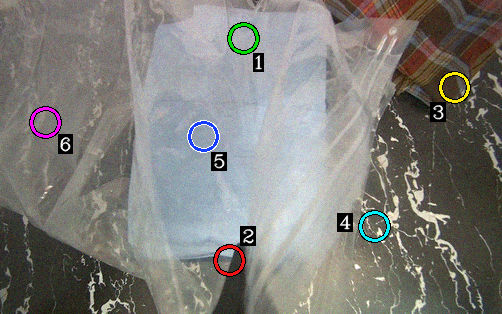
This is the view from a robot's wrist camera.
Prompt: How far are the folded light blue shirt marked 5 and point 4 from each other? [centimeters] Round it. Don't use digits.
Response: Twenty-six centimetres.

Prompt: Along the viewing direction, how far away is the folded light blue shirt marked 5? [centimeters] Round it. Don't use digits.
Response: Twenty-two centimetres.

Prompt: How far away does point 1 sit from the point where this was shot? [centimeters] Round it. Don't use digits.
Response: Twenty-three centimetres.

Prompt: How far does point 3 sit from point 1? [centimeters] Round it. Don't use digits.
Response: Twenty-nine centimetres.

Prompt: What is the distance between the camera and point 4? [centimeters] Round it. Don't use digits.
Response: Twenty-five centimetres.

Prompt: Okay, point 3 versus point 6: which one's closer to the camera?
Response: Point 3.

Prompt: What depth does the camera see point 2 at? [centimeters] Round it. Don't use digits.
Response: Twenty-three centimetres.

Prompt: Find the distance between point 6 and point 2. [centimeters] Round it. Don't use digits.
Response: Thirty-eight centimetres.

